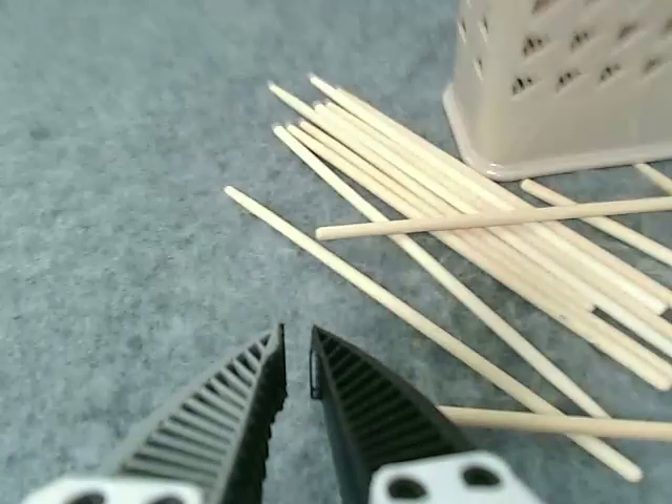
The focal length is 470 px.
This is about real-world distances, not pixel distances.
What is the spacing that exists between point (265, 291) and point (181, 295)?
35mm

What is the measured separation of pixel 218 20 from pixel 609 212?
23.4cm

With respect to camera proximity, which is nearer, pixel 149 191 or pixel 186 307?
pixel 186 307

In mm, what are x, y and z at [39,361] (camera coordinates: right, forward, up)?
(-115, 186, -42)

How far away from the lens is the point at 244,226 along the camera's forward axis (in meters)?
0.209

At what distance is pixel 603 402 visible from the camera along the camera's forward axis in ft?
0.519

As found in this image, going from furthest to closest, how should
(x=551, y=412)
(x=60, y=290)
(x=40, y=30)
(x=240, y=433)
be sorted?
(x=40, y=30) > (x=60, y=290) > (x=551, y=412) > (x=240, y=433)

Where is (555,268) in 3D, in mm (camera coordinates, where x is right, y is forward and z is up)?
(84, 181, -5)

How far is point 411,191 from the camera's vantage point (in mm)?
208

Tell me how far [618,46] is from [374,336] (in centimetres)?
13.3

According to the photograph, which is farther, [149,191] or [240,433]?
[149,191]

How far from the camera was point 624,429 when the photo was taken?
5.95 inches

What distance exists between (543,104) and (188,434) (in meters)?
0.171

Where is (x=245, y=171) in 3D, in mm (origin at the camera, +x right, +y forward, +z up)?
(-42, 224, 39)

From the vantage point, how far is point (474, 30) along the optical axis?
0.184m

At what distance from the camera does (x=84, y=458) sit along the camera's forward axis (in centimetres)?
16.6

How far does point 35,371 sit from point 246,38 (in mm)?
201

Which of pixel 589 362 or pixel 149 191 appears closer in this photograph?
pixel 589 362

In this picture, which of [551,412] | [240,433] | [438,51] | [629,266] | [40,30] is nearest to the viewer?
[240,433]

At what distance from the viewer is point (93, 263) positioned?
206 millimetres

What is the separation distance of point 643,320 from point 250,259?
0.150 m

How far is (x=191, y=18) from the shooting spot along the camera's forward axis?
0.931 ft

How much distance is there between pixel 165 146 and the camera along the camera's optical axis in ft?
0.772
